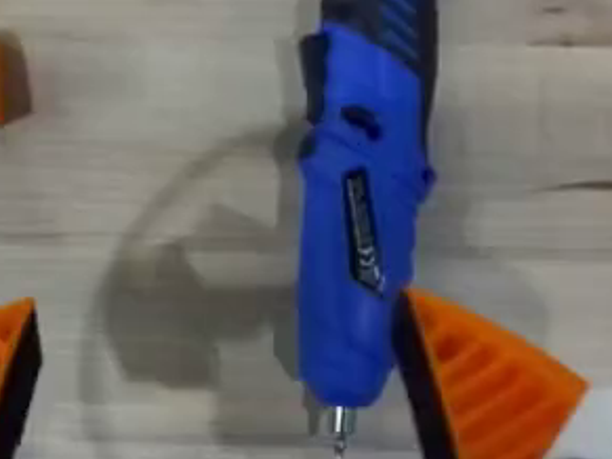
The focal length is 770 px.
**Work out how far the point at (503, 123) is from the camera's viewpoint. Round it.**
Maybe 35cm.

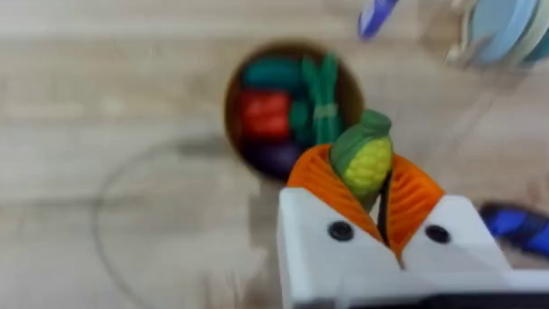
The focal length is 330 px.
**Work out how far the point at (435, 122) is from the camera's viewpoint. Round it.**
Maybe 46cm.

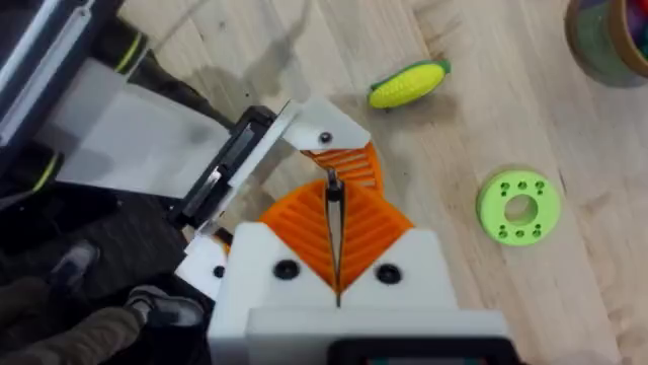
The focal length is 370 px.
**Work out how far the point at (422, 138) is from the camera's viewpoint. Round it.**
Maybe 44cm.

